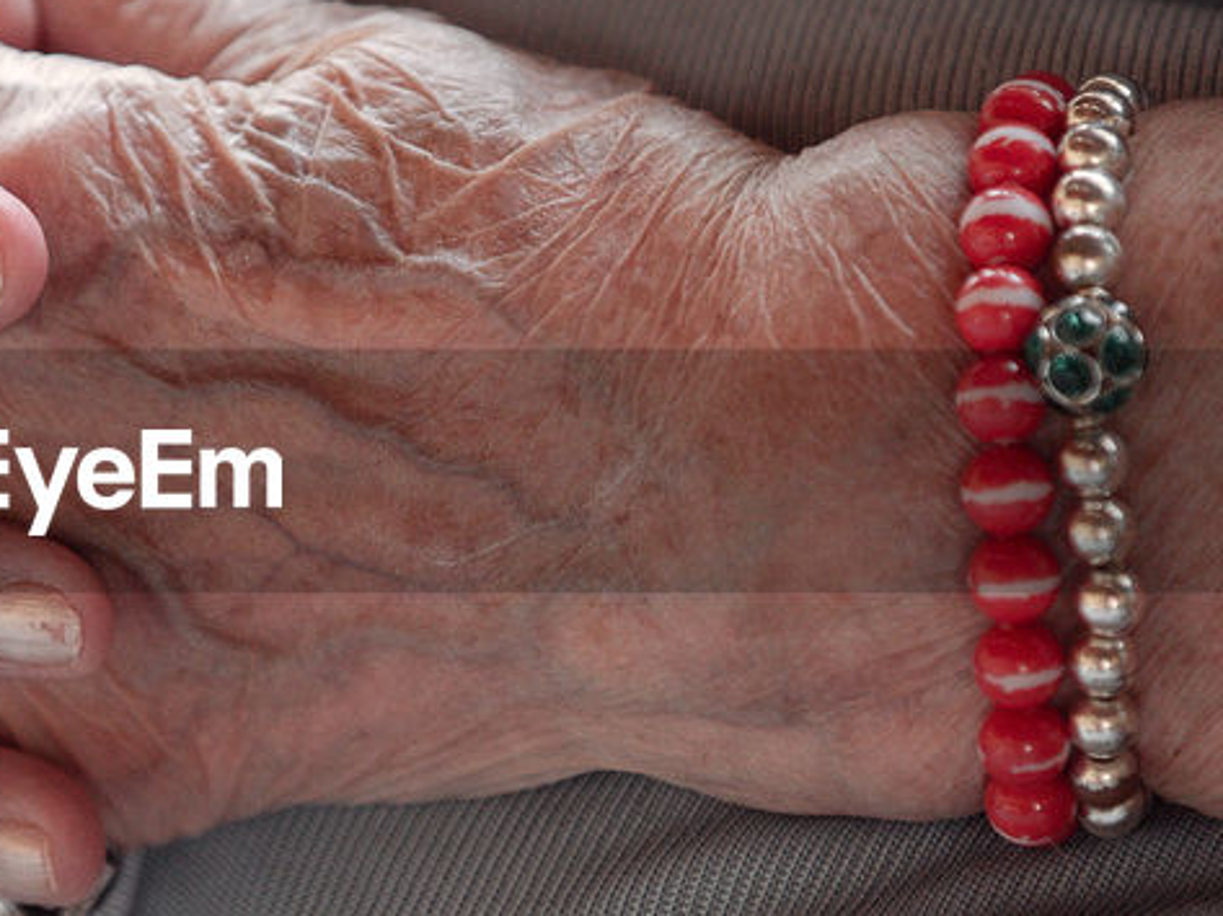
- I'd like the real length of the red beaded bracelet at pixel 1012,464, please. Tell me briefly.
- The overall length of the red beaded bracelet at pixel 1012,464 works out to 68 mm.
- please estimate depth for the silver beaded bracelet at pixel 1087,451
Tell me briefly.
- The silver beaded bracelet at pixel 1087,451 is at a depth of 282 mm.
